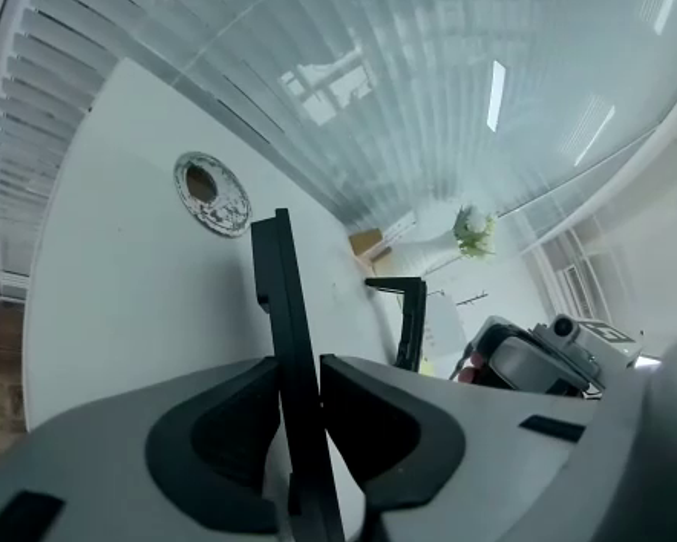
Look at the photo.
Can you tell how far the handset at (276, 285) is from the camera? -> Estimated at 10.8 cm.
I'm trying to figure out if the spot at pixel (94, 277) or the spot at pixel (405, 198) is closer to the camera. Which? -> It looks like the spot at pixel (94, 277) is nearer.
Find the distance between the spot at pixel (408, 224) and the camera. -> 46.6 cm.
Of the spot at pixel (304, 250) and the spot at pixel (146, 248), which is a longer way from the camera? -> The spot at pixel (304, 250) sits farther back.
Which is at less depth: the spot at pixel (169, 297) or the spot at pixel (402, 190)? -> The spot at pixel (169, 297) sits closer.
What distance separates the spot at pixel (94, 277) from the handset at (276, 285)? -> The distance is about 7.9 cm.
